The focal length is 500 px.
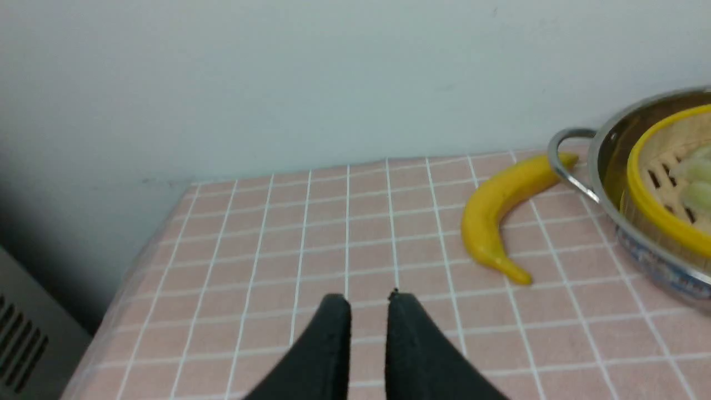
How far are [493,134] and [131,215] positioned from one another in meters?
0.458

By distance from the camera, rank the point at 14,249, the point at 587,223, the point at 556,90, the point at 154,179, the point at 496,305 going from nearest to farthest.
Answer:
1. the point at 496,305
2. the point at 587,223
3. the point at 556,90
4. the point at 154,179
5. the point at 14,249

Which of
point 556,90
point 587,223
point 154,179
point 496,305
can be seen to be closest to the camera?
point 496,305

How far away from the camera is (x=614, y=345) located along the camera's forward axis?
35.8 centimetres

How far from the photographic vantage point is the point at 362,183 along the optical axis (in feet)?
1.793

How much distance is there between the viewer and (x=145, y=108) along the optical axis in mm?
530

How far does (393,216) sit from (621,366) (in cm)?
23.3

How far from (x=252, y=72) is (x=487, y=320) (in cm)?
32.0

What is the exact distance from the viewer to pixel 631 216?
39.2cm

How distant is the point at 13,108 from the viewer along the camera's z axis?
53.4 cm

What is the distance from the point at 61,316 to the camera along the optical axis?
2.044 ft

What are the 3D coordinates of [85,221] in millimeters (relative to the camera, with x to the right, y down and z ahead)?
(-354, 20, 658)

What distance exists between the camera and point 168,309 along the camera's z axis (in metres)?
0.454

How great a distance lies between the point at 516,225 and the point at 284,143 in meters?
0.262

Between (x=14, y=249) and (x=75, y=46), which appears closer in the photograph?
(x=75, y=46)

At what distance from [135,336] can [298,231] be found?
0.568 ft

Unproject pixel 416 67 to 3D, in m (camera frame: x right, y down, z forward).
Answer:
(0.057, -0.135, 0.489)

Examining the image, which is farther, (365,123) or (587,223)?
(365,123)

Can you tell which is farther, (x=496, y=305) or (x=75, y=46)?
(x=75, y=46)

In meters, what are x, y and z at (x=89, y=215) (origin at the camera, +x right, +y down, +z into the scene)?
(-0.345, 0.012, 0.649)

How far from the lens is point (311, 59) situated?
19.04 inches

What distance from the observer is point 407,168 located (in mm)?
556

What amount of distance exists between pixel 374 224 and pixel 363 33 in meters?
0.181
